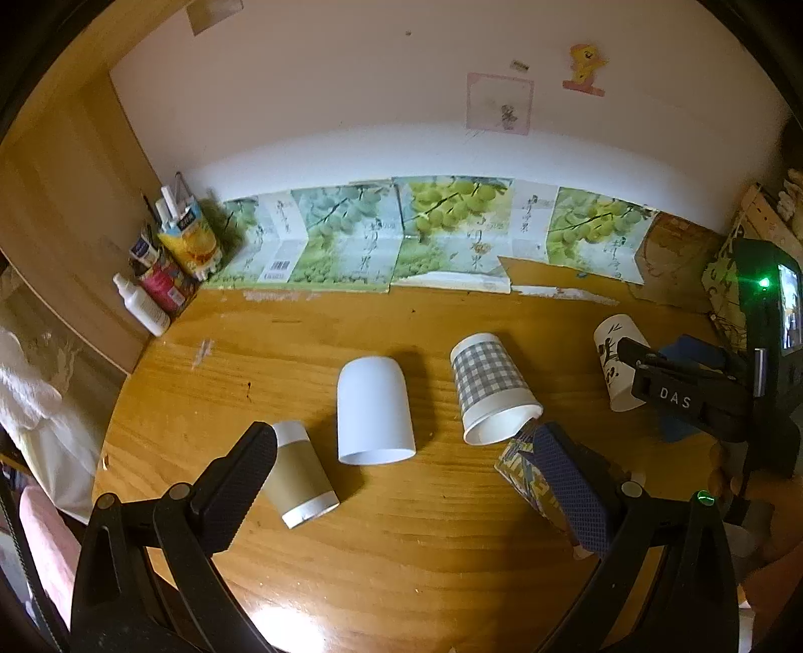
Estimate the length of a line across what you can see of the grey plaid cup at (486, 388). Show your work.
Real span: about 5.9 cm
Endpoints: (459, 407), (517, 369)
Span in pixels = sqrt((517 - 459)^2 + (407 - 369)^2) = 69 px
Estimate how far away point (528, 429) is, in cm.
22.2
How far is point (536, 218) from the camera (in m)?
0.369
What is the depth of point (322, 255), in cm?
44.1
